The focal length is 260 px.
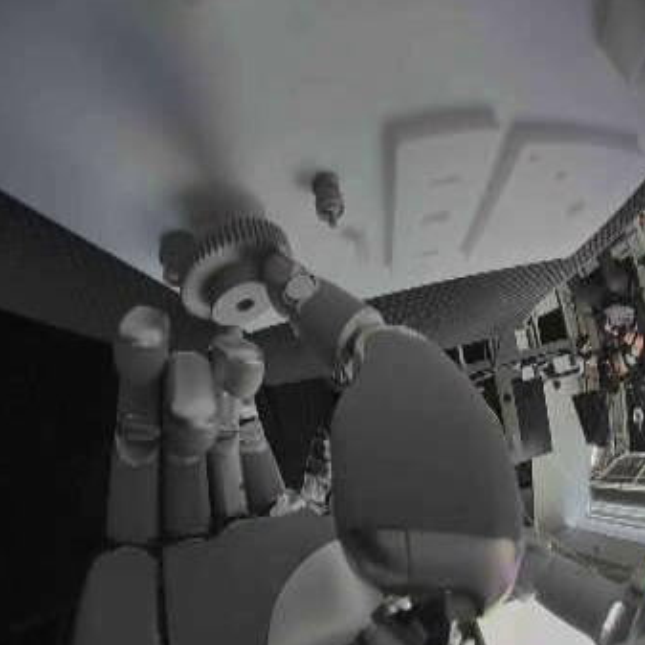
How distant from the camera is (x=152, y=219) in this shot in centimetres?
11.4

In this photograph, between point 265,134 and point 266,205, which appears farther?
point 266,205

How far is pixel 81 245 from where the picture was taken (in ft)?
0.365

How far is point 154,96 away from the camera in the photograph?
0.066m

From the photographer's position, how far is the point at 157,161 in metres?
0.089

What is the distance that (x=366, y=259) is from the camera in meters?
0.196

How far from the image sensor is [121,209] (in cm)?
10.1

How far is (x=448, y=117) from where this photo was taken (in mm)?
94

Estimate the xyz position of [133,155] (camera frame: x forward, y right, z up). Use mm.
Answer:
(81, -76, 59)

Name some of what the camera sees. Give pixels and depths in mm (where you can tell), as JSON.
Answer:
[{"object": "small grey toothed gear wheel", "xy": [234, 280]}, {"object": "little grey peg", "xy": [330, 196], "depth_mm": 116}]

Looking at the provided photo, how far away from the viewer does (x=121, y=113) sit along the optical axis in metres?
0.065

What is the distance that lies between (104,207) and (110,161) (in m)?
0.027

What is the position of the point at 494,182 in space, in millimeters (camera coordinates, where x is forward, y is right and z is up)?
(126, 100, 67)

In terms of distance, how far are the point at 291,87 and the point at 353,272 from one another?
0.462 ft

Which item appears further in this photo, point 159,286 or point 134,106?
point 159,286

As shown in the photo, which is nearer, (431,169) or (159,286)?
(431,169)

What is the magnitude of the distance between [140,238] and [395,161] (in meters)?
0.139

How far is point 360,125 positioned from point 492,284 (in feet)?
0.856
